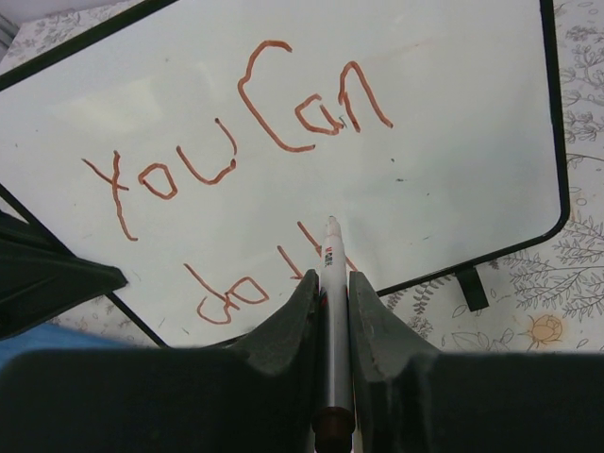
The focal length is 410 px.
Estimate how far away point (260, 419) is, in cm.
5.0
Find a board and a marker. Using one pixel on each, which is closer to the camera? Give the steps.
Board: at (225, 122), depth ≈ 22.1 cm
Marker: at (333, 417), depth ≈ 8.4 cm
Compare the depths: 8.4 < 22.1
Closer: marker
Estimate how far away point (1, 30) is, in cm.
66.5
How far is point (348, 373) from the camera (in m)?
0.095
